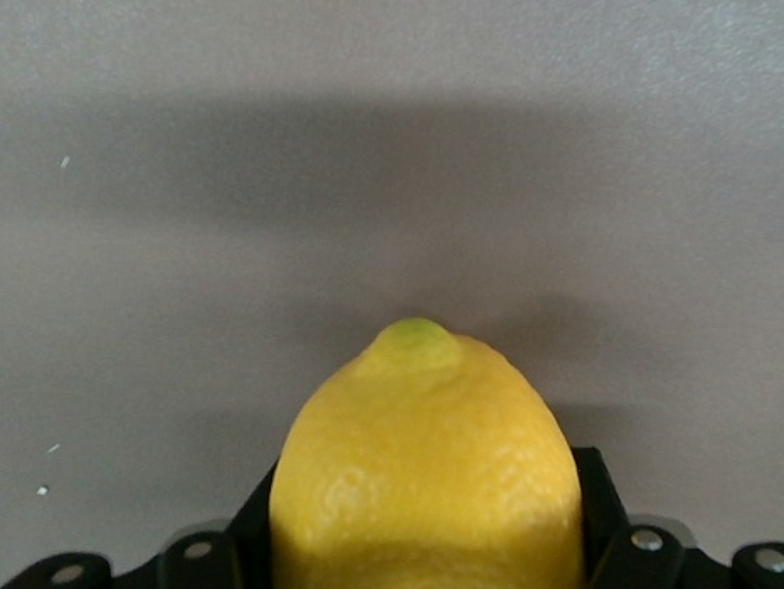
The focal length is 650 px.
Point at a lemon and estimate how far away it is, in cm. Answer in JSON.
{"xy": [424, 495], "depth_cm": 11.2}
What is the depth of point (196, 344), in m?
0.172
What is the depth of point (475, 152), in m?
0.156
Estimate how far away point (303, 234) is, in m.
0.164
